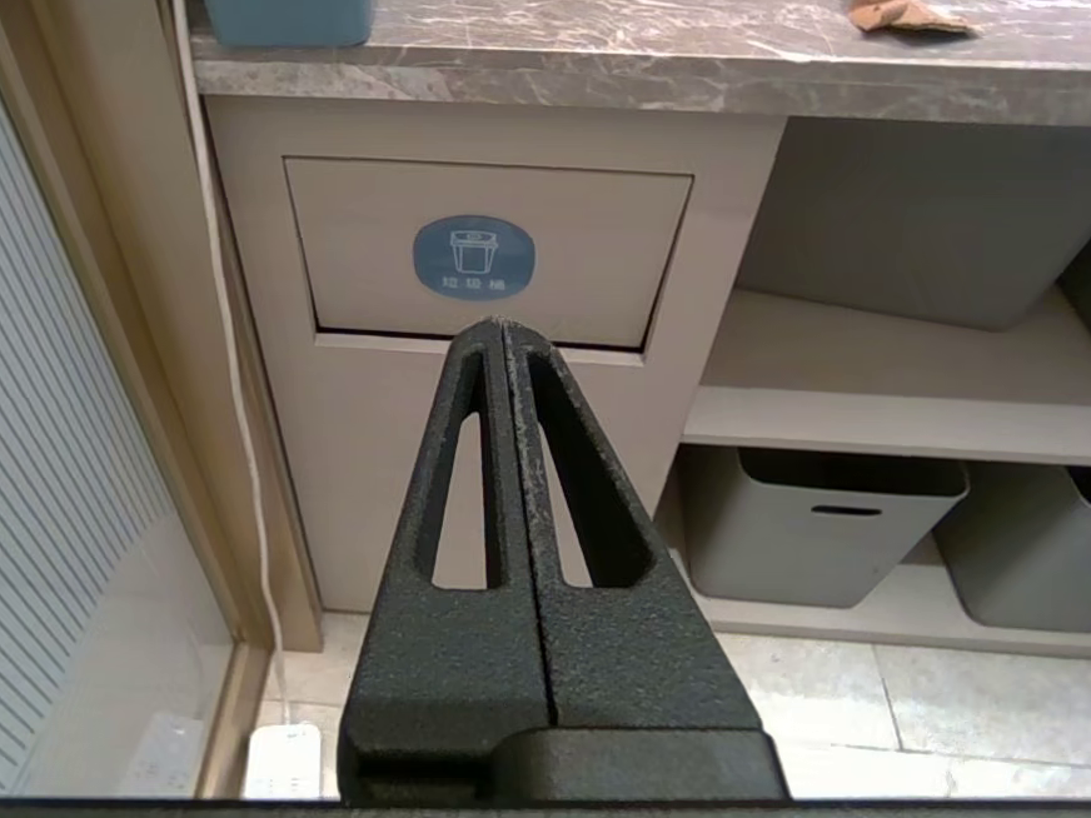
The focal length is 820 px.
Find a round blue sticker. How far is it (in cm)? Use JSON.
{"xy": [472, 247], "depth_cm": 67.2}
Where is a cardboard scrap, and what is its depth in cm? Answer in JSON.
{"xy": [888, 6], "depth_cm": 51.1}
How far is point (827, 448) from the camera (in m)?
0.837
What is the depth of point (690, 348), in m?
0.724
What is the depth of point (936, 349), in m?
0.913
